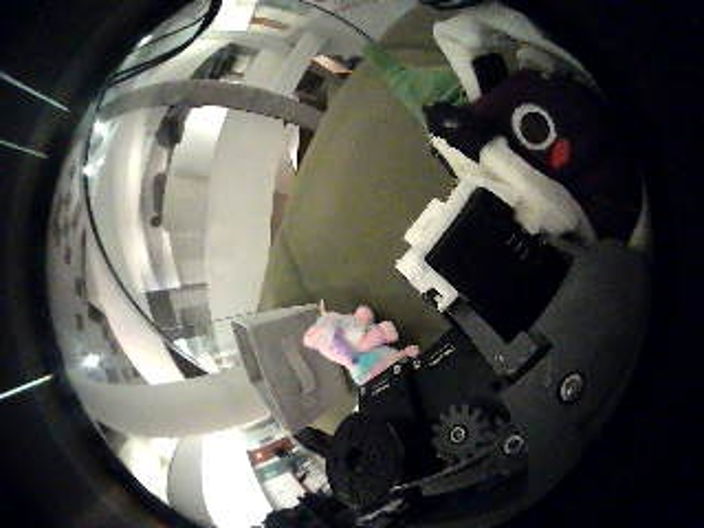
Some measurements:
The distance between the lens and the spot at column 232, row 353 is 3477 millimeters.
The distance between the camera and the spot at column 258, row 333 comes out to 243 millimeters.
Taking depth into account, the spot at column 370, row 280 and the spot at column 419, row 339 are 108 millimeters apart.
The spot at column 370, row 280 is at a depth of 249 millimeters.
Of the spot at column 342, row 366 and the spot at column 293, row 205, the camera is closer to the spot at column 342, row 366.
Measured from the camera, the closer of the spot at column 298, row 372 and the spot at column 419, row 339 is the spot at column 419, row 339.
